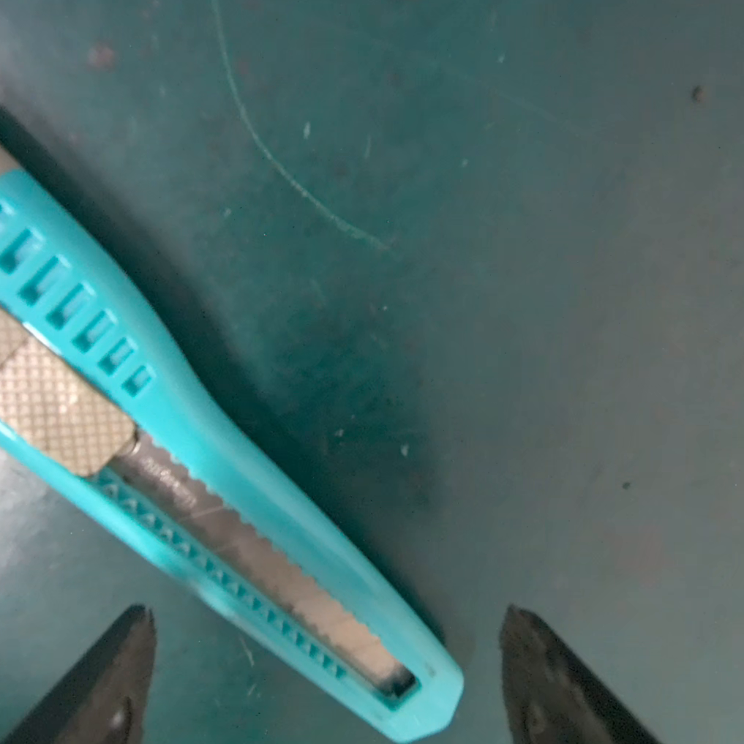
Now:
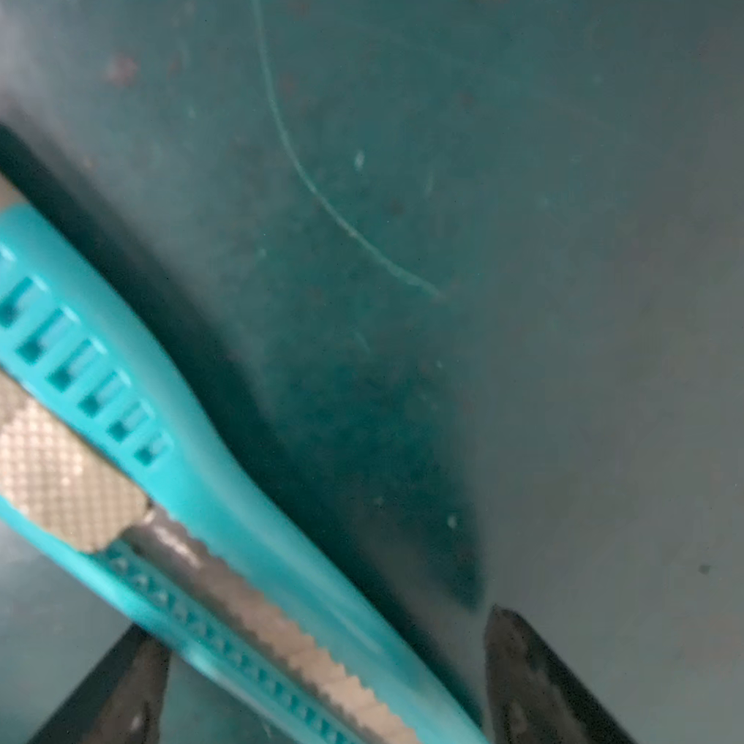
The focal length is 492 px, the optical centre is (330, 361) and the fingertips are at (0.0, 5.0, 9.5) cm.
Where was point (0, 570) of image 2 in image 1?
[1, 514]
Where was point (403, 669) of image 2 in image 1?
[367, 584]
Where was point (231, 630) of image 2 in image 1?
[213, 552]
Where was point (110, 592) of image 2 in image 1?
[103, 514]
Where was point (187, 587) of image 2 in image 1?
[171, 511]
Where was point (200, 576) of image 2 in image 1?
[183, 501]
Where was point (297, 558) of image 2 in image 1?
[267, 483]
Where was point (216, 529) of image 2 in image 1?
[195, 455]
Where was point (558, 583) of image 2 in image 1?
[504, 506]
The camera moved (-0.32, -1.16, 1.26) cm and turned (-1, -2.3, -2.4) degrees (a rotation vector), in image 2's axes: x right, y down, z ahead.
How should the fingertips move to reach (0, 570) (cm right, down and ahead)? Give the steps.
Same point in image 1: (1, 514)
Lens distortion: small
Corrected for the turn = (1, 514) rotated by (1, 2.3, 2.4) degrees = (25, 488)
Shift in y = 488 - 570 = -82 px
Pixels from centre = 488 - 361 = 127 px
Depth = (focal length × move down - pixels from centre × move ahead) / shift = (492 × (-1.16) - 127 × 1.26) / (-82) = (-570.72 - 160.02) / (-82) = -730.74 / (-82) = 8.9 cm
Right of the camera ≈ -6.0 cm
Down from the camera ≈ 3.6 cm
Offset = (right, down, depth) - fingertips = (-6.0, 3.6, 8.9) - (0.0, 5.0, 9.5) = (-6.0, -1.4, -0.6) cm
Between the fingers? no
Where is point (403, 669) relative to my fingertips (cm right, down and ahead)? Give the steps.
Same point in image 1: (367, 584)
Lens distortion: small
Corrected for the turn = (367, 584) rotated by (1, 2.3, 2.4) degrees = (377, 576)
Shift in y = 576 - 669 = -93 px
Pixels from centre = 576 - 361 = 215 px
Depth = (focal length × move down - pixels from centre × move ahead) / shift = (492 × (-1.16) - 215 × 1.26) / (-93) = (-570.72 - 270.9) / (-93) = -841.62 / (-93) = 9.0 cm
Right of the camera ≈ 1.4 cm
Down from the camera ≈ 5.3 cm
Offset = (right, down, depth) - fingertips = (1.4, 5.3, 9.0) - (0.0, 5.0, 9.5) = (1.4, 0.3, -0.5) cm
Between the fingers? yes
